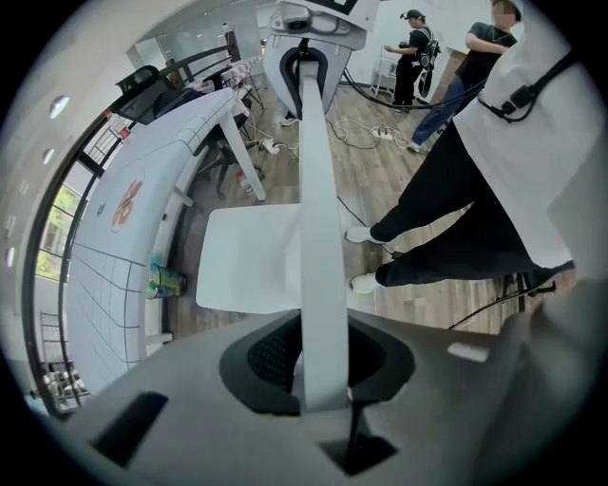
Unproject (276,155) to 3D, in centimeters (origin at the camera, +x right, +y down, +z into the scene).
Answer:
(-28.5, -80.6, 120.6)

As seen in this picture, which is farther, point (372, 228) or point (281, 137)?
point (281, 137)

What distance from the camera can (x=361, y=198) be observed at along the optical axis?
1.04 metres

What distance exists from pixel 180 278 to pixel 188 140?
0.98m

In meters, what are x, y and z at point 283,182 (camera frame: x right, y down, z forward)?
(-0.194, -0.478, 1.108)

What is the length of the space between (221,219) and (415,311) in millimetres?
1218

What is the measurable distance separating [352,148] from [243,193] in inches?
43.17

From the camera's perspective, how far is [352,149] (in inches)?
47.85

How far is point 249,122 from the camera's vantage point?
142.7 cm

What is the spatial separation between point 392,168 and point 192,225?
1.84 m

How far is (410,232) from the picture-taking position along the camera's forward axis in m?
0.94

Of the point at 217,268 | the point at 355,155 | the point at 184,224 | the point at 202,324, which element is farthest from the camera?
the point at 355,155

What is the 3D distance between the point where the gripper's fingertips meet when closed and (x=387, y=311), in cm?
91.4

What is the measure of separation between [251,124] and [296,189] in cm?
123.2

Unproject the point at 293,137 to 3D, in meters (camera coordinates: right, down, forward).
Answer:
(-0.149, -1.079, 1.287)

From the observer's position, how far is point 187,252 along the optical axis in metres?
0.94

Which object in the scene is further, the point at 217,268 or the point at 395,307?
the point at 395,307

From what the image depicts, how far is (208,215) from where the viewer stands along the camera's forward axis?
1.03 m

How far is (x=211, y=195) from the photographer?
109.7 centimetres

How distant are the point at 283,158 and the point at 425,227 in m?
1.33

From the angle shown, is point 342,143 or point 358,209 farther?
point 342,143

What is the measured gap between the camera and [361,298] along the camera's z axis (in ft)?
2.67

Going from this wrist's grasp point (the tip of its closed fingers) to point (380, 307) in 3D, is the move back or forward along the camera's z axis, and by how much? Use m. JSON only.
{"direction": "forward", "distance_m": 0.681}

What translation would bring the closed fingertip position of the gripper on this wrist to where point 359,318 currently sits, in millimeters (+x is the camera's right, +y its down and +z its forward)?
(26, -2, -25)

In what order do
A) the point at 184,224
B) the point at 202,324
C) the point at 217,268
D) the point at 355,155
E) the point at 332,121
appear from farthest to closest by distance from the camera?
the point at 332,121 > the point at 355,155 > the point at 184,224 > the point at 202,324 > the point at 217,268

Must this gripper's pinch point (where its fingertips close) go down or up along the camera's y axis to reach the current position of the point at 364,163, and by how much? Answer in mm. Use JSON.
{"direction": "up", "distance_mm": 756}

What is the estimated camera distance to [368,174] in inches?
43.82
